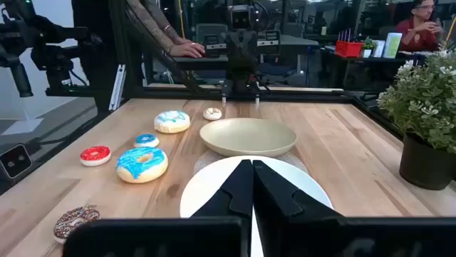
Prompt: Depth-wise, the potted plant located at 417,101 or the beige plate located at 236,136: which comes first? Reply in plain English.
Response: The nearer to the camera, of the potted plant located at 417,101 and the beige plate located at 236,136, is the potted plant.

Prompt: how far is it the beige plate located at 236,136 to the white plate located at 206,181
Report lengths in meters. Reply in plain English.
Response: The direct distance between the beige plate located at 236,136 and the white plate located at 206,181 works out to 0.184 meters.

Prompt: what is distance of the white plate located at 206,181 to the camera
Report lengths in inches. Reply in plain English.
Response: In camera coordinates, the white plate located at 206,181 has a depth of 13.3 inches.

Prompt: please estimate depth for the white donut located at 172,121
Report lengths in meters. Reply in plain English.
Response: The z-distance from the camera to the white donut located at 172,121 is 0.530 meters.

